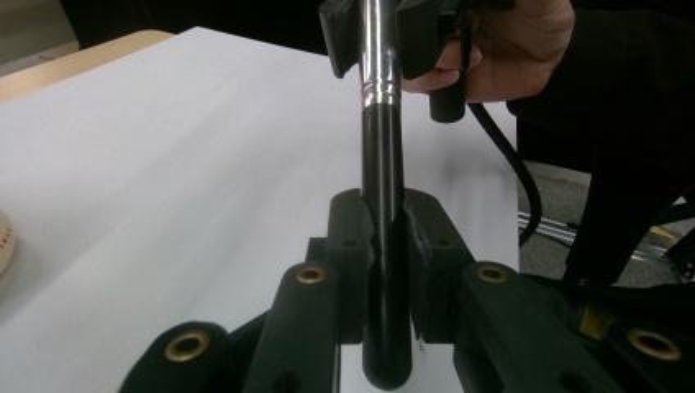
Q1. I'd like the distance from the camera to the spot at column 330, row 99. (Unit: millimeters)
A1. ~426 mm.

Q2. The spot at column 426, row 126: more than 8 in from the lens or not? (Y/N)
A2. Y.

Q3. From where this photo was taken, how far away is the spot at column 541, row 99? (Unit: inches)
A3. ~10.5 in.

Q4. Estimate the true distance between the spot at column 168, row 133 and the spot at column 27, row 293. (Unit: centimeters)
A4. ~17.8 cm.

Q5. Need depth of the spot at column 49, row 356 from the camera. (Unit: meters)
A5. ~0.181 m.

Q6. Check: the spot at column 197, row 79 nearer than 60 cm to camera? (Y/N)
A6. Y.

